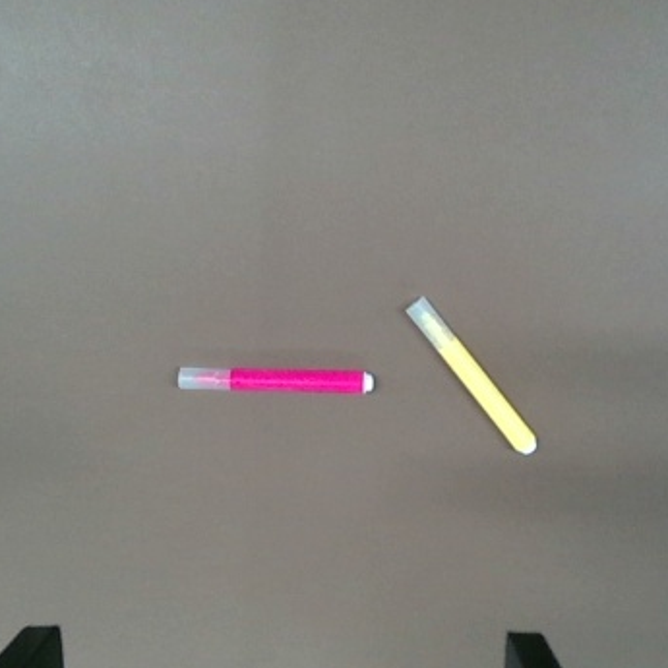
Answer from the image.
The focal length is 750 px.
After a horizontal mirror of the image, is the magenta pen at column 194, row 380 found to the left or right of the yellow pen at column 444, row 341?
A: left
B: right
B
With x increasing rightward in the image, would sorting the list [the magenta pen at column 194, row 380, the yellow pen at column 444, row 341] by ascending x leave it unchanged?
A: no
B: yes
B
